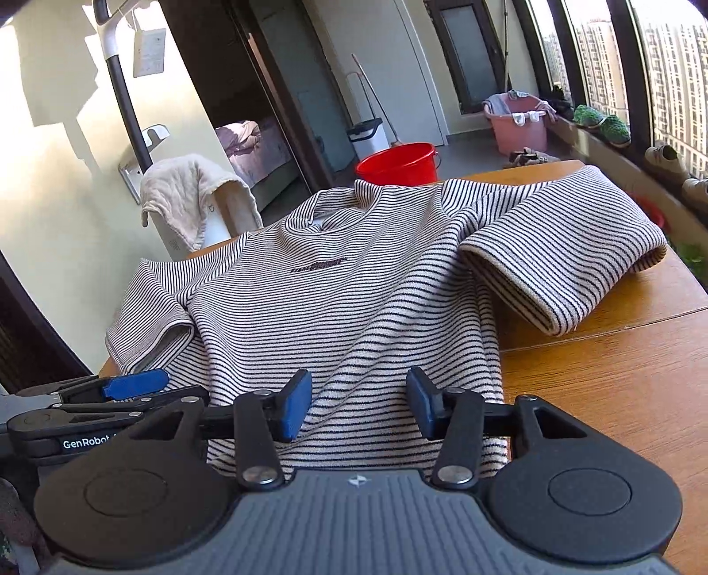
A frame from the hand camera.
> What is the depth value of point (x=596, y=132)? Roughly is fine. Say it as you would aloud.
one hundred ten centimetres
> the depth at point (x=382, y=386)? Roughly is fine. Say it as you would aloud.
sixteen centimetres
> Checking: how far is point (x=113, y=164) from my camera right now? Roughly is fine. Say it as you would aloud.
fifty-six centimetres
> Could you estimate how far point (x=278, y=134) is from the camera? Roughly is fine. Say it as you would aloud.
two hundred twenty-seven centimetres
